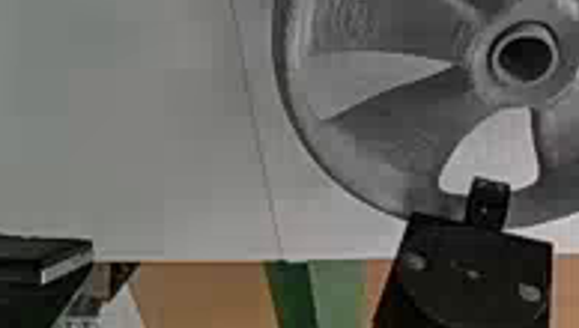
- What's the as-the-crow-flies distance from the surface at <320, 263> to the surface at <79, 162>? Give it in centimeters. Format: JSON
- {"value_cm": 28.6}
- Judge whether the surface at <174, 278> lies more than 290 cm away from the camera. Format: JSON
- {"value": false}
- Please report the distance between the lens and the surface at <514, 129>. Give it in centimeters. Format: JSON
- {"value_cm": 52.1}
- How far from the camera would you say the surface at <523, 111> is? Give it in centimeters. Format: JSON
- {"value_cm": 50.9}
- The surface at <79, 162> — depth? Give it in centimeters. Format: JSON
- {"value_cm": 60.2}
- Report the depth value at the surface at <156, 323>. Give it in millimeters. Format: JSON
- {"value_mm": 1617}
